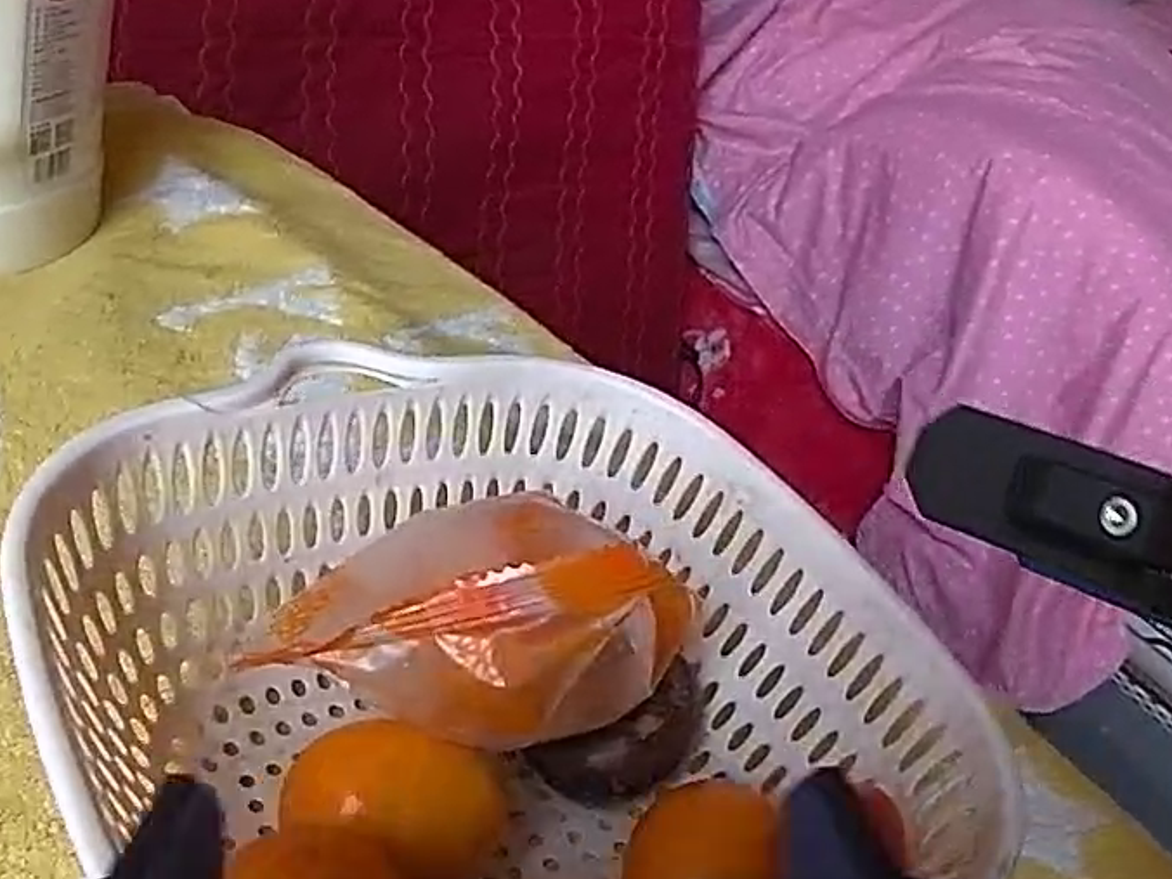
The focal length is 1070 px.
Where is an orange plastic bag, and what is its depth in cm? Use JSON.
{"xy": [498, 625], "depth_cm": 18.4}
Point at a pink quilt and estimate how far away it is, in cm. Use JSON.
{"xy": [970, 179], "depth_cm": 102.7}
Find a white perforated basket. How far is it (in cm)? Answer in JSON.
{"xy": [170, 522], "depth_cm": 21.7}
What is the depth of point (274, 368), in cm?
22.8
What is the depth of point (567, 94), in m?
1.085
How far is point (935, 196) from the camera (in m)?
1.059
